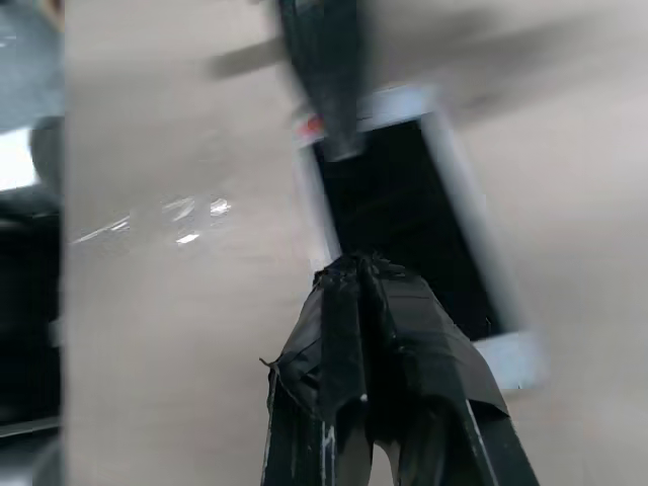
(1) depth from camera for pixel (340, 230)
Solution: around 5.5 in
(2) Range to pixel (302, 265)?
Solution: around 5.5 in
(3) Which is further off, pixel (467, 273) or pixel (473, 97)?
Solution: pixel (473, 97)
(4) What's the distance between pixel (214, 90) and pixel (340, 230)?
Solution: around 3.4 in
(5) Camera-to-pixel (220, 131) range?
Solution: around 6.4 in
(6) Give the 3D distance separating pixel (467, 273) and pixel (220, 131).
Solution: around 4.3 in
(7) please estimate depth for pixel (535, 21)
Solution: around 6.5 in
(8) What is the depth value of pixel (214, 90)?
Solution: around 6.7 in
